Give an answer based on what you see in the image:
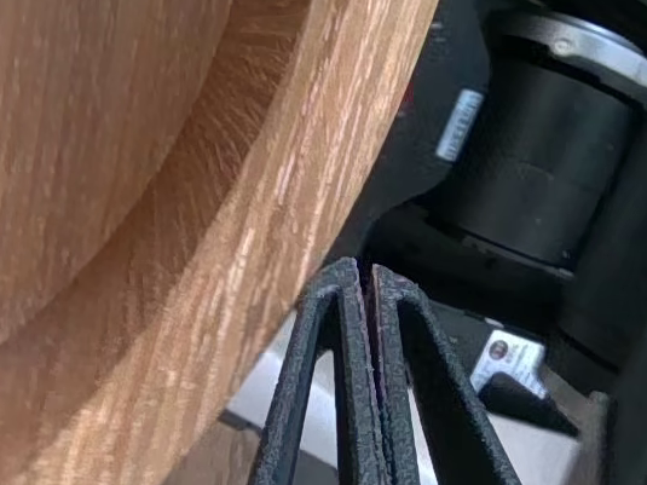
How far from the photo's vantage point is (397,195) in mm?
444

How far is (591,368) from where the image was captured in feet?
0.862

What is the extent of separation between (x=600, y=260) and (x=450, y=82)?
17.9 cm

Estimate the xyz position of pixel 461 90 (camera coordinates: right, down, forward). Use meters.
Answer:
(0.074, -0.081, 0.437)

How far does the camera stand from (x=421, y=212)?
516 mm

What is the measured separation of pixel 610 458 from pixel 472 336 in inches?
12.01

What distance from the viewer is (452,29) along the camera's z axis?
427mm

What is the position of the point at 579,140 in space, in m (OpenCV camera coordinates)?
(0.155, -0.061, 0.491)

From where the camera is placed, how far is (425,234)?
0.517 meters

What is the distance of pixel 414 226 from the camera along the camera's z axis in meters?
0.517

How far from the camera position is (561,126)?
1.610 feet

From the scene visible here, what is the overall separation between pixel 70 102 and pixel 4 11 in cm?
2.5

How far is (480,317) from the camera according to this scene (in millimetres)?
512

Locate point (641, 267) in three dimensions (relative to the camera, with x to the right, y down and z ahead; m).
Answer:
(0.102, 0.009, 0.257)

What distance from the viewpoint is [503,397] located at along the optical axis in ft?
1.665
